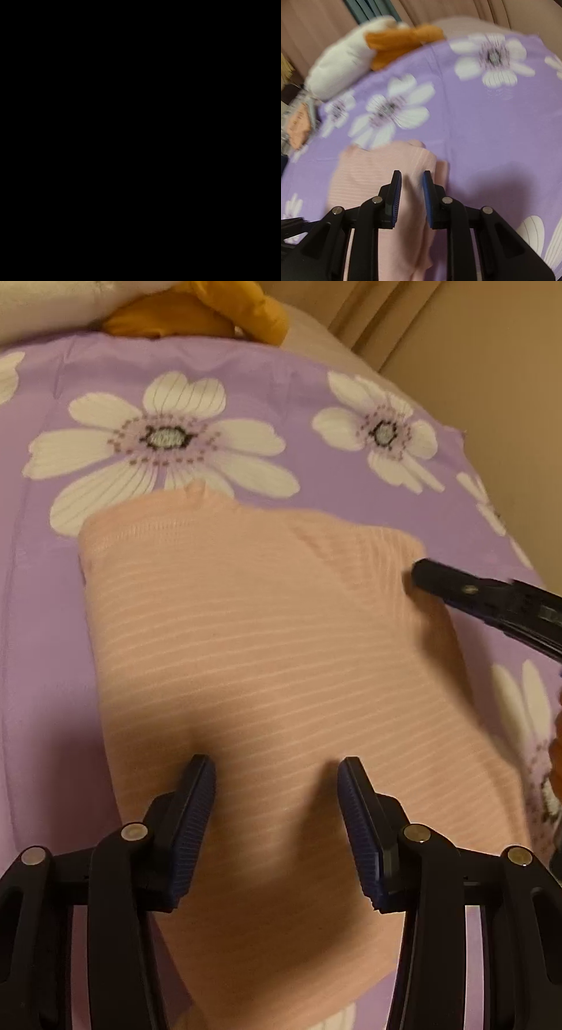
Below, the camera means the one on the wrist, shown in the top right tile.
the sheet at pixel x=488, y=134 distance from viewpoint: 17.9 centimetres
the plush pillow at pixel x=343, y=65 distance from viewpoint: 33.8 centimetres
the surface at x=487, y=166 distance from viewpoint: 15.2 centimetres
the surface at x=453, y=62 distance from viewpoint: 29.7 centimetres
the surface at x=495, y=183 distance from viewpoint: 13.4 centimetres
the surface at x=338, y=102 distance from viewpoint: 44.5 centimetres
